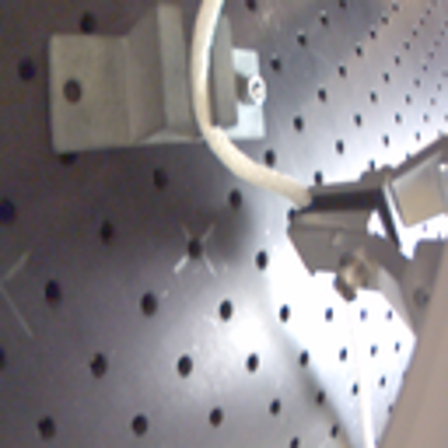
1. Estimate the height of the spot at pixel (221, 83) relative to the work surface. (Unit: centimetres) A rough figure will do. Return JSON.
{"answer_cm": 3}
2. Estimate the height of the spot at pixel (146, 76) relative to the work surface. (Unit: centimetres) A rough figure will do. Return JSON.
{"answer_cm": 2}
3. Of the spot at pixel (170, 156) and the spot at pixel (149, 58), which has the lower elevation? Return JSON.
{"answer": "spot at pixel (170, 156)"}
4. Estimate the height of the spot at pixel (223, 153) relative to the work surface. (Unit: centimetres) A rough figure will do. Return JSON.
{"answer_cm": 2}
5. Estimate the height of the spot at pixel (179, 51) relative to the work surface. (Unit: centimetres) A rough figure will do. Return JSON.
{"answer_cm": 3}
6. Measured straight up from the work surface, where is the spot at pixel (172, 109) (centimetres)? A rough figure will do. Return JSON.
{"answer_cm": 3}
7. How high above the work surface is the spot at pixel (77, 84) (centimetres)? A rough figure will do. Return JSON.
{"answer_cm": 0}
